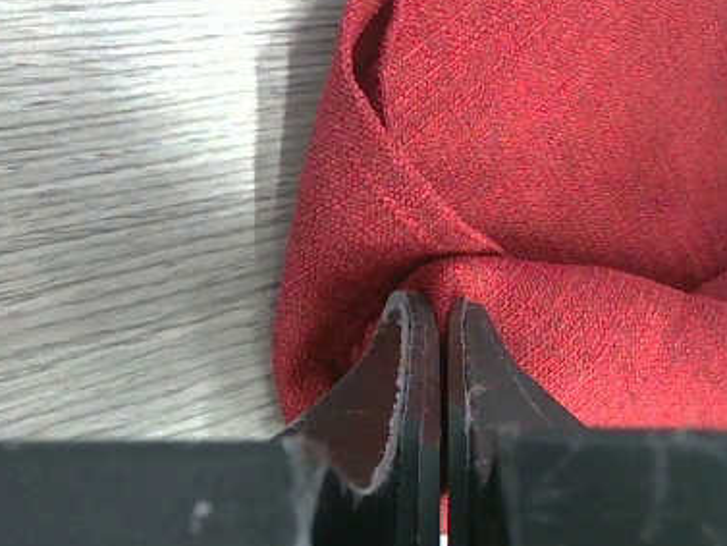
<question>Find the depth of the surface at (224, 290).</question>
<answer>about 14.9 centimetres</answer>
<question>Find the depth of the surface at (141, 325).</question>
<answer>about 14.3 centimetres</answer>
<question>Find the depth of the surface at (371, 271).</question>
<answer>about 14.9 centimetres</answer>
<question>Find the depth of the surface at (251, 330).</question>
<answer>about 15.5 centimetres</answer>
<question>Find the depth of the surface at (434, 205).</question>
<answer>about 14.6 centimetres</answer>
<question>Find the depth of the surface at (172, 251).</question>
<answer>about 14.2 centimetres</answer>
